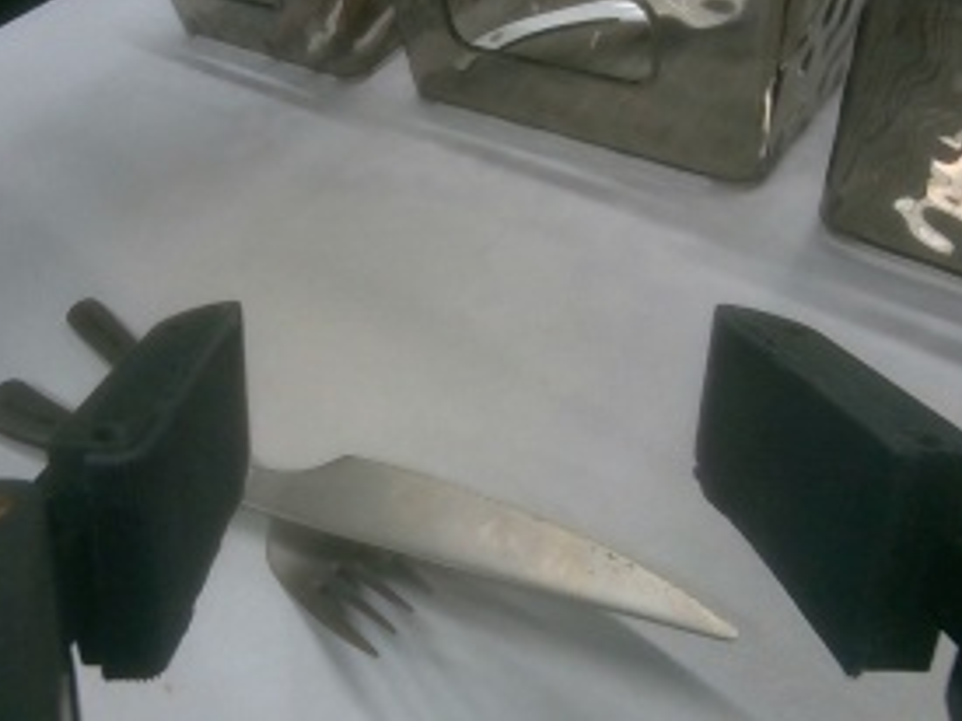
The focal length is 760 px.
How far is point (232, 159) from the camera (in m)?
0.329
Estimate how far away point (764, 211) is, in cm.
23.6
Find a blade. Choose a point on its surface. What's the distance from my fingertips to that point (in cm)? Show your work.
Where the fingertips would meet: at (465, 346), depth: about 11.2 cm
Blade: at (376, 502), depth: about 18.2 cm
Ahead = object depth - fingertip depth = 18.2 - 11.2 = 7.0 cm
Right of the fingertips: about -1.6 cm
Down from the fingertips: about 4.1 cm
Distance = sqrt(ahead^2 + right^2 + down^2) = sqrt(7.0^2 + (-1.6)^2 + 4.1^2) = 8.3 cm
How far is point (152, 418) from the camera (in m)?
0.072
